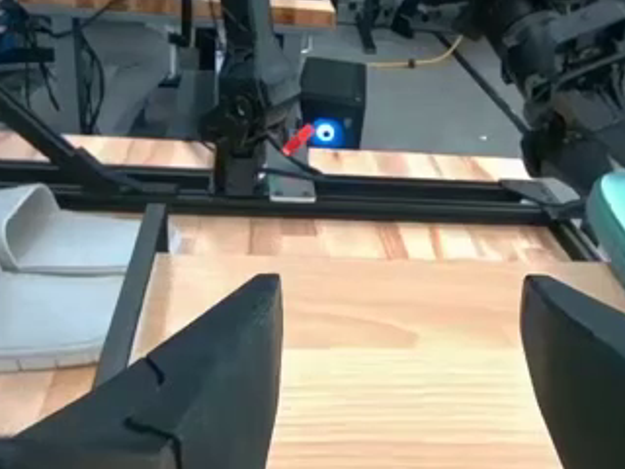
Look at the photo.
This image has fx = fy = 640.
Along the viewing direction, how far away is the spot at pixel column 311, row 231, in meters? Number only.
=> 0.693
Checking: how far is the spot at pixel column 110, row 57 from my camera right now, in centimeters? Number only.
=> 195.0
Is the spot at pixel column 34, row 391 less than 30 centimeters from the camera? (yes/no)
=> no
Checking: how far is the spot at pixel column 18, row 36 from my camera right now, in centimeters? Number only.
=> 170.0
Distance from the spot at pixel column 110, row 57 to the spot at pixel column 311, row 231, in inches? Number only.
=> 59.0
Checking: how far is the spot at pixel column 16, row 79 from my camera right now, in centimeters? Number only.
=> 176.5
